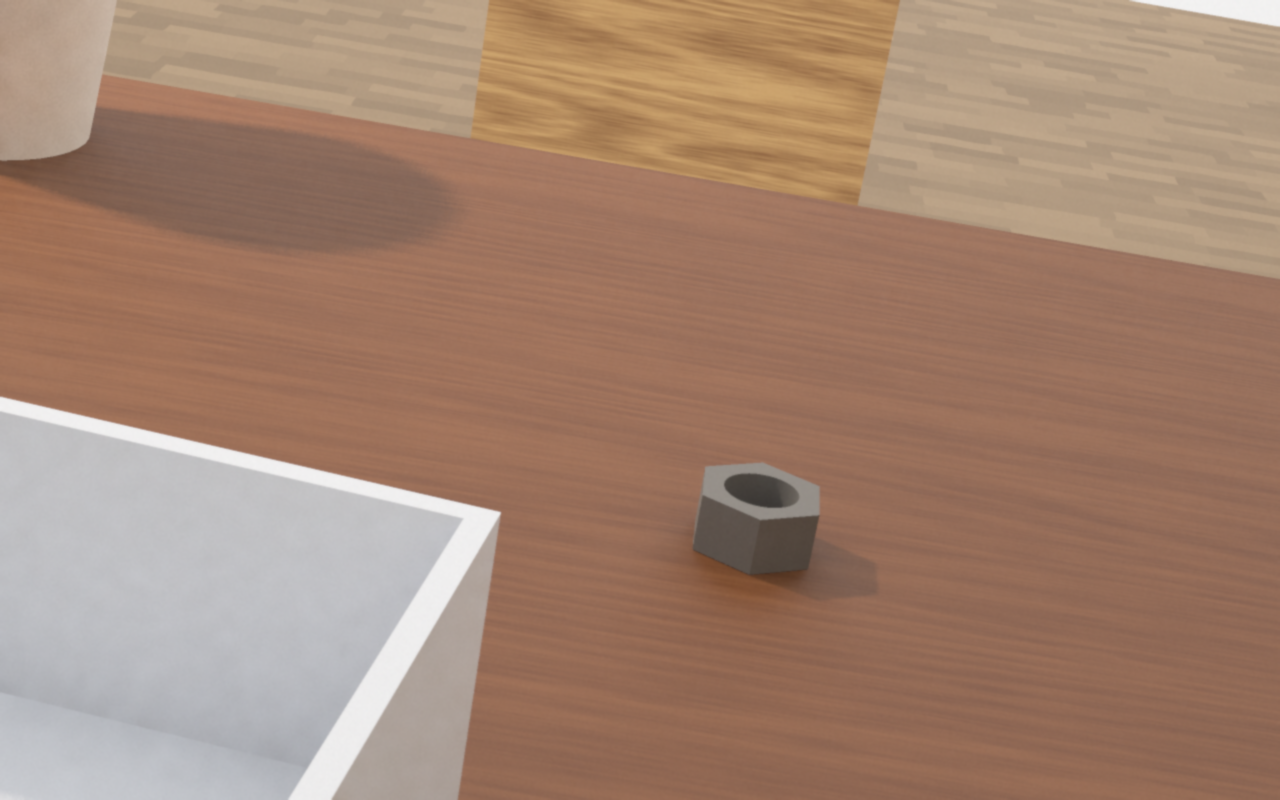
Operator: Of the nut seen at (756, 518) and the point at (366, 315), which is a longer way from the camera?
Robot: The point at (366, 315).
Operator: What is the depth value of the point at (47, 508)?
Robot: Roughly 38.8 cm.
Operator: What's the distance between the point at (47, 508) and the nut seen at (756, 518)?
Robot: Roughly 16.2 cm.
Operator: 50 cm — is the point at (349, 774) closer than that to the camera? Answer yes or no.
Robot: Yes.
